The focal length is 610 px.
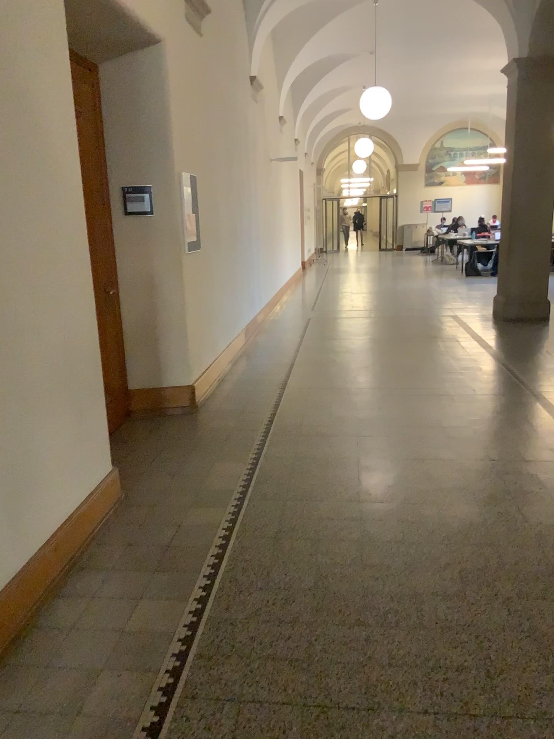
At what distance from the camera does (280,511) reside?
316cm

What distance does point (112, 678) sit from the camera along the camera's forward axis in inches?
80.1

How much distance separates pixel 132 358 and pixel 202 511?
186 centimetres

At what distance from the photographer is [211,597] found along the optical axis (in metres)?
2.45

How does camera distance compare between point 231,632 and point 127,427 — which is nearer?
point 231,632

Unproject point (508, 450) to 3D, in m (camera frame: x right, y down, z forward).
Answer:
(1.45, 0.56, 3.85)

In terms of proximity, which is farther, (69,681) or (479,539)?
(479,539)

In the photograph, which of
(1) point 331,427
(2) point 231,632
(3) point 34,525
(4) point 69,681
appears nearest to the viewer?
(4) point 69,681

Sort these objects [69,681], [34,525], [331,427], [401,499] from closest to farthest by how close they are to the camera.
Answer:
1. [69,681]
2. [34,525]
3. [401,499]
4. [331,427]

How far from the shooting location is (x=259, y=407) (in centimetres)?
489

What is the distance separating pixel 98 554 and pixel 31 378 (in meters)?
0.92

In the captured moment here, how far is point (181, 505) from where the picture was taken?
3256 mm

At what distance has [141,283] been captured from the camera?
4.62 metres

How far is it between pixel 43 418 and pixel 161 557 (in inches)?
32.4

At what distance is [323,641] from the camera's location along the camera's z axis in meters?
2.19

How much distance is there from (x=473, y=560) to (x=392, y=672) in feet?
2.64

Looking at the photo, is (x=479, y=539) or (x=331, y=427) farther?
(x=331, y=427)

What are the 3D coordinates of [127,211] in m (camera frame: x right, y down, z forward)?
(-1.09, -1.10, 4.49)

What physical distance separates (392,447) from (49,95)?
9.06 feet

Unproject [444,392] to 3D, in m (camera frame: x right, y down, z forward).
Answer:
(1.37, 0.25, 4.99)

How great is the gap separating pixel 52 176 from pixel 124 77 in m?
2.07

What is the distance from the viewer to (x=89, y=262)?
4.33 meters

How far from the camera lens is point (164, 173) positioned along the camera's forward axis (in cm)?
448
